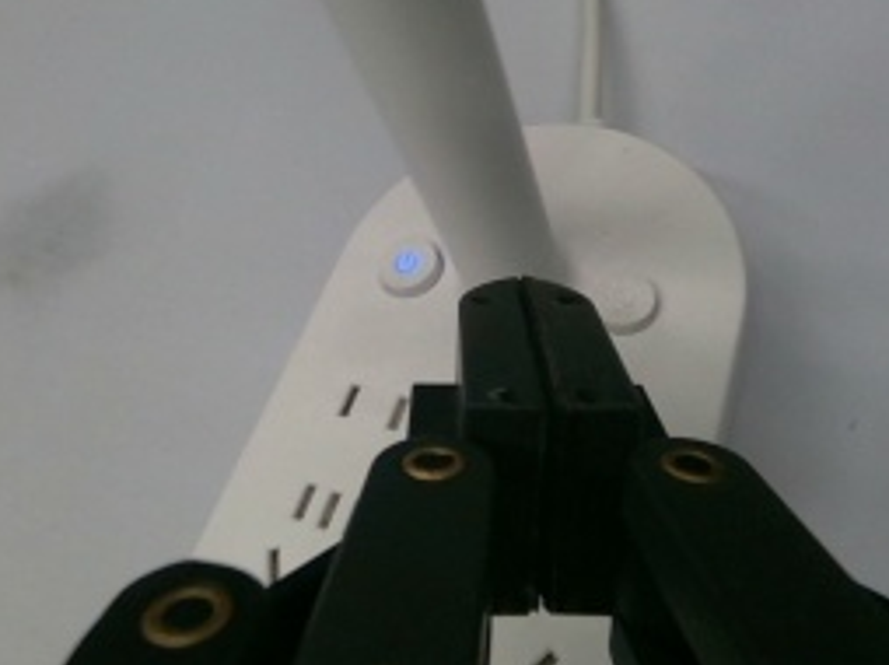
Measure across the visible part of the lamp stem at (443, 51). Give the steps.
Real span ~ 2.1 cm
Edge pixels: (366, 90), (491, 28)
Apparent span = sqrt((491 - 366)**2 + (90 - 28)**2) = 140 px
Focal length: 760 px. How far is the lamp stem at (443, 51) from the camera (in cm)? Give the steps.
Distance = focal length * real span / apparent span = 760 * 2.1 / 140 = 11.4 cm
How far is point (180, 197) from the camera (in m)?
0.27
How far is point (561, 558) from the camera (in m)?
0.08
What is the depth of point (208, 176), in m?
0.27
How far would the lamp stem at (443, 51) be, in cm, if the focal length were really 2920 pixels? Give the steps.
Distance = focal length * real span / apparent span = 2920 * 2.1 / 140 = 43.8 cm
